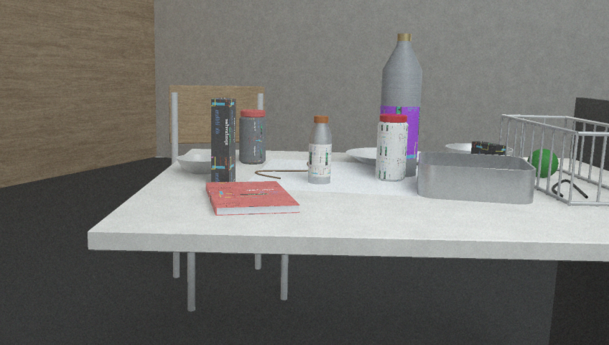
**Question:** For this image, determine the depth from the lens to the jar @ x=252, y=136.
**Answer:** Roughly 4.5 ft

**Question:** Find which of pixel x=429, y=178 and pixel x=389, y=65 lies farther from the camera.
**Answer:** Pixel x=389, y=65

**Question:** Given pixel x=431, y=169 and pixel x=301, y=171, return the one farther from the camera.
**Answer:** Pixel x=301, y=171

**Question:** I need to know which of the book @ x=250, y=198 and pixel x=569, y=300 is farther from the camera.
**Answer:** Pixel x=569, y=300

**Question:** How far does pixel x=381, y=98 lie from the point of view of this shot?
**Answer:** Roughly 4.3 ft

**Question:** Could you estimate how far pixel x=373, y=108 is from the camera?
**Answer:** Roughly 16.1 ft

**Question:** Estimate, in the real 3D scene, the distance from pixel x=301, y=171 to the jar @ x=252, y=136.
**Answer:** Roughly 0.5 ft

